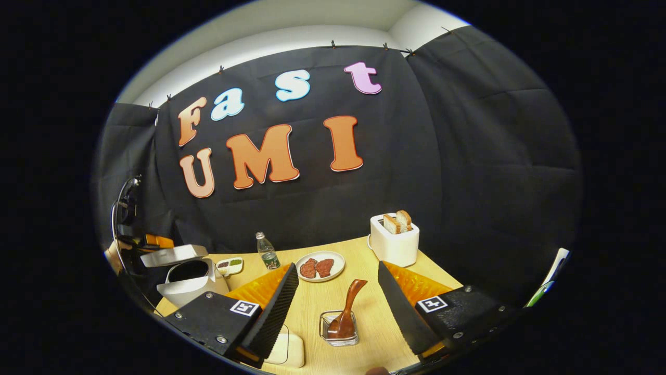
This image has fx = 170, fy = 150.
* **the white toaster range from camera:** 44.3 centimeters
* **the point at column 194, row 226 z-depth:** 71.5 centimeters
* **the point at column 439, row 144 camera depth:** 74.5 centimeters
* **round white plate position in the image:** column 320, row 266
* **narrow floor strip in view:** no
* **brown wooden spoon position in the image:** column 347, row 311
